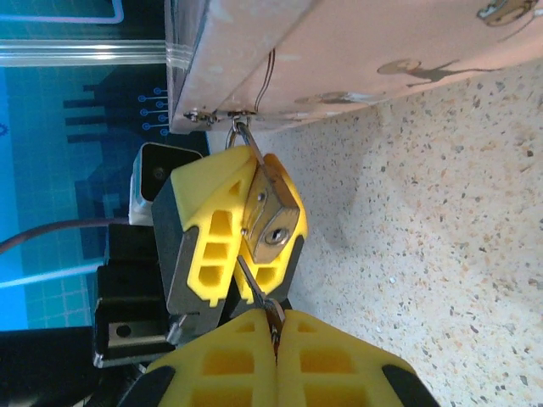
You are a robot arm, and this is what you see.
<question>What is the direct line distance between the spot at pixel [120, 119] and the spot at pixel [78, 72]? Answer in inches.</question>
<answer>5.8</answer>
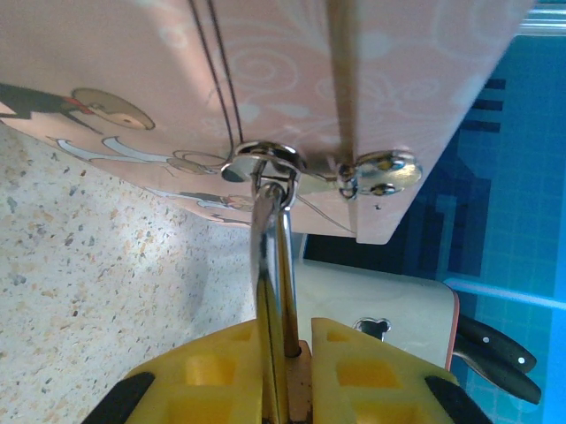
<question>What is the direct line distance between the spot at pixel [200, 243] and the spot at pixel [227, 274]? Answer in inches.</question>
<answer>2.3</answer>
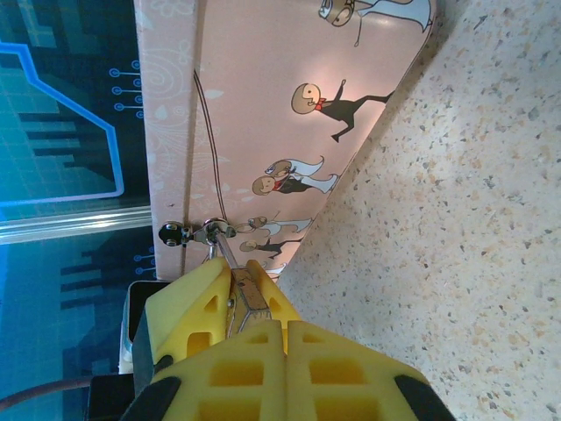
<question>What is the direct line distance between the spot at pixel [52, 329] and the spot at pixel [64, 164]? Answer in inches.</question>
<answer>13.9</answer>
